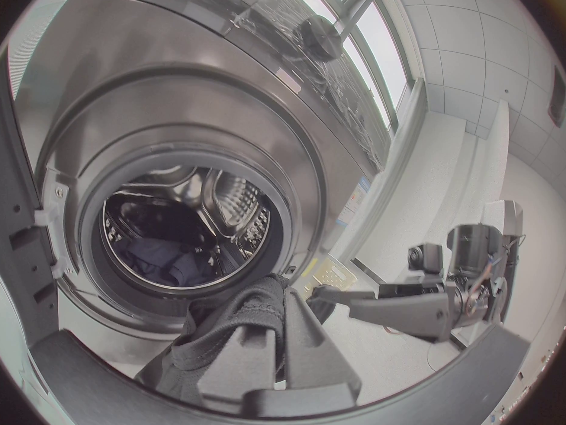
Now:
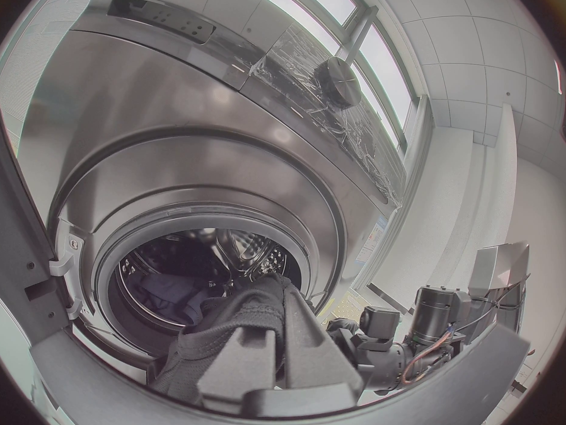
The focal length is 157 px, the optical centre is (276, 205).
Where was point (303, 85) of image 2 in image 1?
[285, 35]
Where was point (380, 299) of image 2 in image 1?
[364, 274]
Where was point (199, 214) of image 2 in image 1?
[182, 151]
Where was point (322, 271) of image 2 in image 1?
[304, 227]
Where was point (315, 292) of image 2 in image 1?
[298, 249]
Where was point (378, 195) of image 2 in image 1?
[360, 153]
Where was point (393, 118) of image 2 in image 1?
[386, 97]
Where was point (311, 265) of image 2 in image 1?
[293, 217]
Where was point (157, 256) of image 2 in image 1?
[143, 224]
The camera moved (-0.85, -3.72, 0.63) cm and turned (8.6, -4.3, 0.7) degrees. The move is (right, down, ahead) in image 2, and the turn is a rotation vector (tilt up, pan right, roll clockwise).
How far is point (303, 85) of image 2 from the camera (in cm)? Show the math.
In image 1: (285, 35)
Lens distortion: too large to triangulate
Estimated depth ≈ 12.1 cm
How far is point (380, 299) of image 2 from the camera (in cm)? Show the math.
In image 1: (364, 274)
Lens distortion: too large to triangulate
Estimated depth ≈ 170.9 cm
